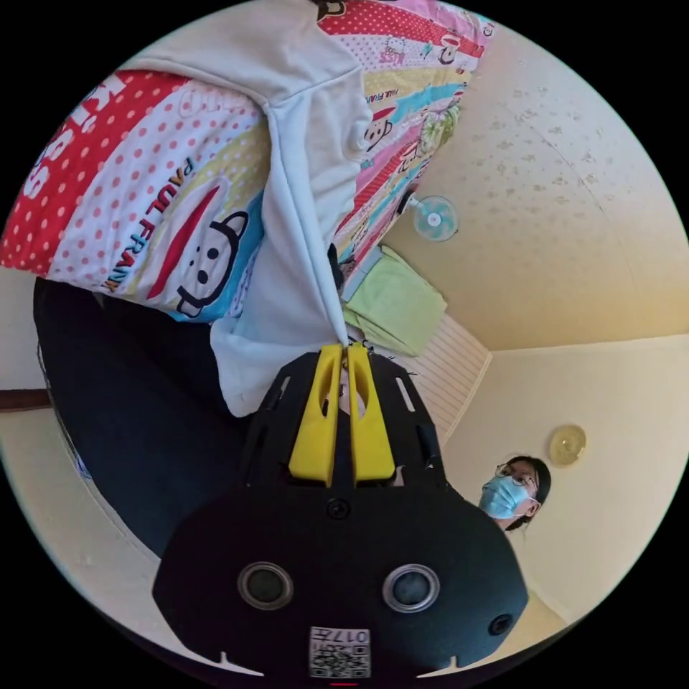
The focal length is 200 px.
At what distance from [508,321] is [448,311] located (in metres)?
1.013

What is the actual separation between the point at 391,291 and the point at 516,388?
7.036 ft

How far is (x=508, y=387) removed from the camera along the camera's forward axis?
7.486ft

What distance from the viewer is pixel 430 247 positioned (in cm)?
200.5

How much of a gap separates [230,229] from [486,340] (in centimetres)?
361.5

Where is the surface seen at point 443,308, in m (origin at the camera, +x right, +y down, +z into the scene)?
(1.345, -0.598, 2.639)

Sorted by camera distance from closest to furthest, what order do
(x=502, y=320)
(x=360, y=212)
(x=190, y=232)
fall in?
1. (x=190, y=232)
2. (x=360, y=212)
3. (x=502, y=320)

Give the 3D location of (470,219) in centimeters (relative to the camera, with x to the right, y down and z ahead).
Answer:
(106.8, -114.5, 135.1)

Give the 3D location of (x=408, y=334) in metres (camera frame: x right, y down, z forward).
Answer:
(0.791, -0.228, 2.592)

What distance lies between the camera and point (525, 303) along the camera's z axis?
1.667m

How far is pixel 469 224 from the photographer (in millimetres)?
1396

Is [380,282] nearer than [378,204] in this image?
No

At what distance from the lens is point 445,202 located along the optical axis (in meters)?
1.191

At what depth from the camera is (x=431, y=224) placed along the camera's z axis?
1.340 m

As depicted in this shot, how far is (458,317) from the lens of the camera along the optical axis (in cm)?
287.9

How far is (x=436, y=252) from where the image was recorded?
6.631 feet

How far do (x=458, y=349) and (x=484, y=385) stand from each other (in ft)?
2.415

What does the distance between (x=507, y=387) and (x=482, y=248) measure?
1.928 meters

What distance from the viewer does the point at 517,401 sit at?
2.019 metres

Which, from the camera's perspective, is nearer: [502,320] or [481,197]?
[481,197]

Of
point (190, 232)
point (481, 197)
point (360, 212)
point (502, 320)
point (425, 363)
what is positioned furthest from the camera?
point (425, 363)

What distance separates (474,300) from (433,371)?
1222 millimetres
